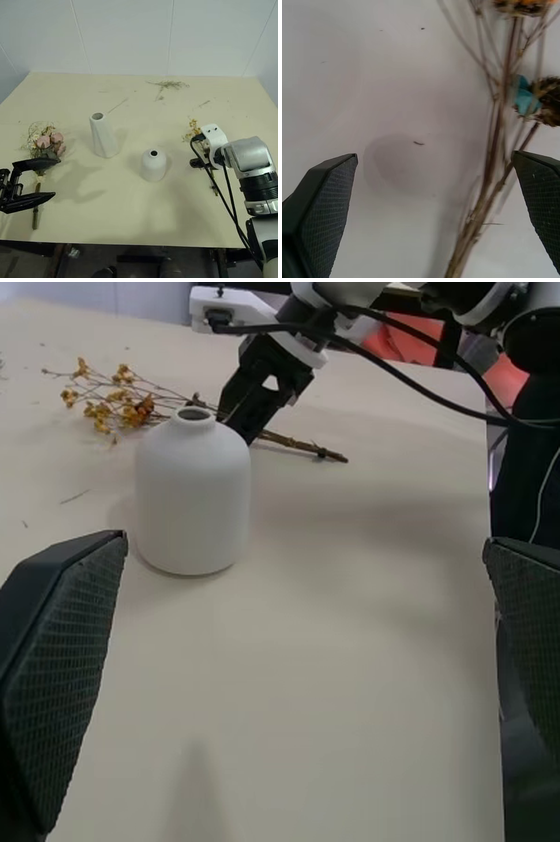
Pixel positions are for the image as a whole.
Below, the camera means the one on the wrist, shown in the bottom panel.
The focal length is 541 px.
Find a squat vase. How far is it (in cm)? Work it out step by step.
Position in the image: (190, 492)
Edges: (192, 407), (192, 575)
Span in pixels = 575 − 407 = 168 px
True span ≈ 10.2 cm
Distance = focal length × true span / span in pixels = 541 × 10.2 / 168 = 32.8 cm
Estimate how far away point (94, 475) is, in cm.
42.8
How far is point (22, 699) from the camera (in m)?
0.061
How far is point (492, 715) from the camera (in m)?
0.266
